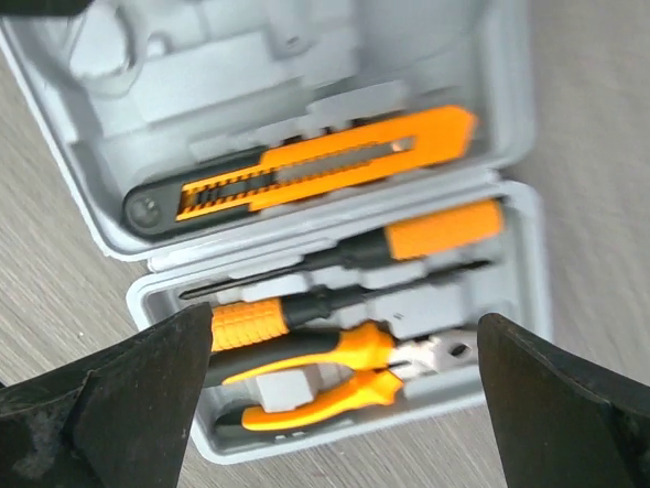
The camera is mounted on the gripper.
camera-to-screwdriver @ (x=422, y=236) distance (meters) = 0.225
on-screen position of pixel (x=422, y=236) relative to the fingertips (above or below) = above
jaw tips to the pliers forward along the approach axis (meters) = 0.040
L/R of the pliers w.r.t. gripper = right
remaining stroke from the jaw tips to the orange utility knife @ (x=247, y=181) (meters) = 0.083
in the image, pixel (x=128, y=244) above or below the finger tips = above
